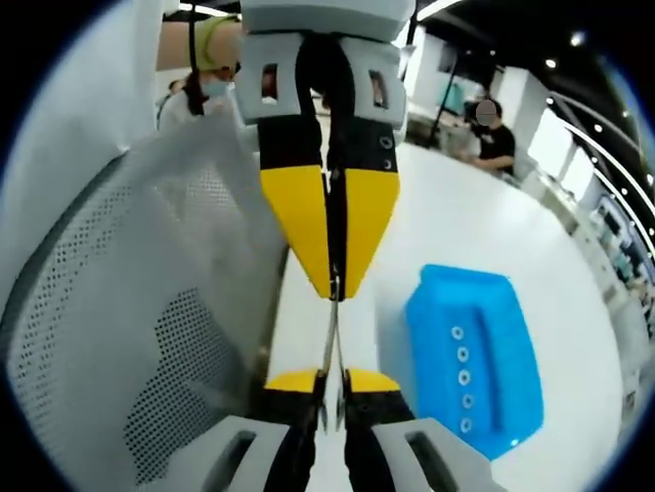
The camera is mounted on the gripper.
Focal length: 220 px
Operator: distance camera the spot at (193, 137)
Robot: 5.1in
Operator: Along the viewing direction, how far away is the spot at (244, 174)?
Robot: 7.2in
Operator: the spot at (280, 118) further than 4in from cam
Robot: No
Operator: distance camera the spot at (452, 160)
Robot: 23.6in
